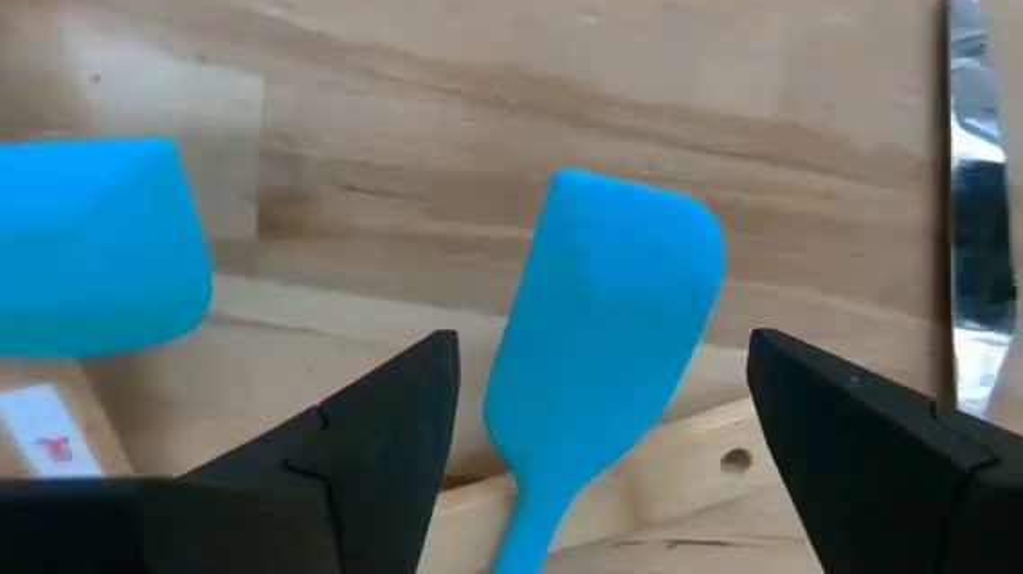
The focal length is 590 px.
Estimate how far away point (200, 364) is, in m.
0.135
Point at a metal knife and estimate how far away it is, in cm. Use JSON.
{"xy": [977, 222], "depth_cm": 13.6}
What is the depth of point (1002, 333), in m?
0.146
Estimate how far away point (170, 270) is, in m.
0.101
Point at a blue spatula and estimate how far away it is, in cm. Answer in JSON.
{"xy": [606, 315], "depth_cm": 10.8}
